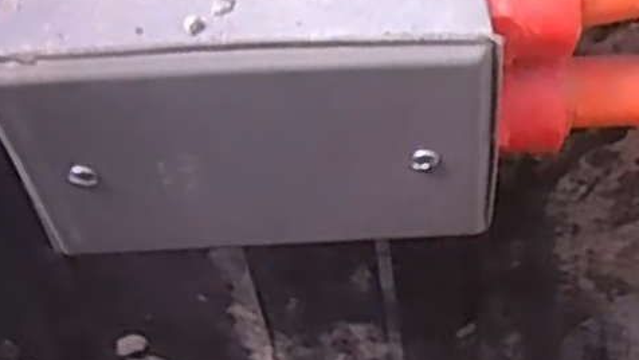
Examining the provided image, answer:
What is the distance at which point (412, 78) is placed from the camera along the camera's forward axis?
21.5 centimetres

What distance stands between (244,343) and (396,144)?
201 mm

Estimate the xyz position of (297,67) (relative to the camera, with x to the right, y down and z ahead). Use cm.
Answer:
(-0.5, -2.5, 21.4)

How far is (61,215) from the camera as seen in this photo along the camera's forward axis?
0.835ft

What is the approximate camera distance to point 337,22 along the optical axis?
21.5 centimetres

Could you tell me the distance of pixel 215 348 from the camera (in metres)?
0.415

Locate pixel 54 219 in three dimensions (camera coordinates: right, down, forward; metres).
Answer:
(-0.067, 0.010, 0.256)

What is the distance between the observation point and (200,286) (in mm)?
379

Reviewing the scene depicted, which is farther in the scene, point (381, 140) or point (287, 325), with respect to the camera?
point (287, 325)

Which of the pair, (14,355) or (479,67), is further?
(14,355)

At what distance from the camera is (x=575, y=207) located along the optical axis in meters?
0.337

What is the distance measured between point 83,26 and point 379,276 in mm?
179

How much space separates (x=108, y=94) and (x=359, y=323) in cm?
20.3

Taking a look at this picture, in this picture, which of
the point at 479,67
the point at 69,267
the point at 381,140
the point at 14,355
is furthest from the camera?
the point at 14,355

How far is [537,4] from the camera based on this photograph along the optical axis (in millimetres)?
225

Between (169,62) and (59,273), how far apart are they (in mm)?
181

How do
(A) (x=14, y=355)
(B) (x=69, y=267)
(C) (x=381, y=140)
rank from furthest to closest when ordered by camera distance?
(A) (x=14, y=355) → (B) (x=69, y=267) → (C) (x=381, y=140)

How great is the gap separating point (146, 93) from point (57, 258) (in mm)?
164

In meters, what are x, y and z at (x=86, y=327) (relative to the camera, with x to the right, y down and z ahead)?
(-0.092, 0.059, 0.402)

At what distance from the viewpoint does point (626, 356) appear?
1.341 ft

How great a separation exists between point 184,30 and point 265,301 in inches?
7.38

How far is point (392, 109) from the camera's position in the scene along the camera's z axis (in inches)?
8.84

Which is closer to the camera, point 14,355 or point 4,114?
point 4,114
